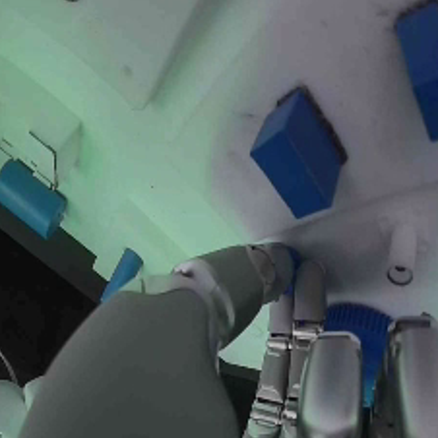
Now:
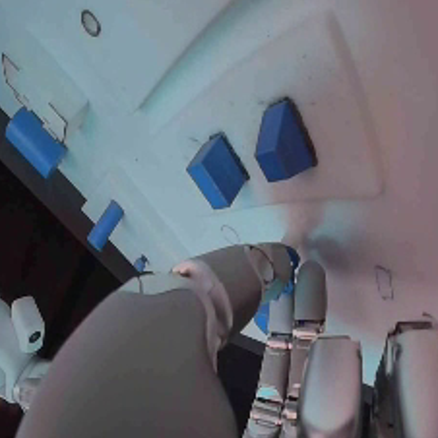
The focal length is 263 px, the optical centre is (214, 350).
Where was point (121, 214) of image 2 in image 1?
[138, 263]
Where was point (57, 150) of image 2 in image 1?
[53, 201]
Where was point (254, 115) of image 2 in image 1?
[365, 43]
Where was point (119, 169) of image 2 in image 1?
[130, 207]
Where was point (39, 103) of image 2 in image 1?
[23, 143]
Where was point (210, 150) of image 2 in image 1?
[289, 114]
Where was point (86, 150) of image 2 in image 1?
[87, 193]
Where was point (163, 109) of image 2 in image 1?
[189, 89]
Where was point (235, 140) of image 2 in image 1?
[324, 98]
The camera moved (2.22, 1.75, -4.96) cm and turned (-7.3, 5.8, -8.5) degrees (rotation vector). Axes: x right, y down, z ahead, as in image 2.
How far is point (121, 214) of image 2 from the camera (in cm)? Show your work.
Match in image 1: (138, 263)
Lens distortion: too large to triangulate
Estimated depth ≈ 22.2 cm
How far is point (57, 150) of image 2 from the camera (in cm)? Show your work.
Match in image 1: (53, 201)
Lens distortion: too large to triangulate
Estimated depth ≈ 20.2 cm
